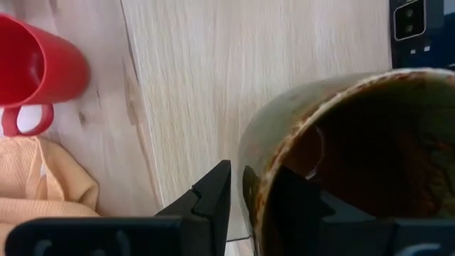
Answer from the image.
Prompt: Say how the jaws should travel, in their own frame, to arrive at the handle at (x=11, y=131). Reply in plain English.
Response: The hand-frame displacement from the fingertips to the handle at (x=11, y=131) is 23.3 cm to the left, 2.6 cm down and 12.1 cm forward.

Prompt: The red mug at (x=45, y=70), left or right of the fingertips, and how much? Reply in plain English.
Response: With respect to the gripper tips, the lateral displacement of the red mug at (x=45, y=70) is 18.5 cm to the left.

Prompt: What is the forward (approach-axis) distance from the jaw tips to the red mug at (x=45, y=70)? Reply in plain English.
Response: Only counting the approach direction, the red mug at (x=45, y=70) is forward of the fingertip plane by 12.4 cm.

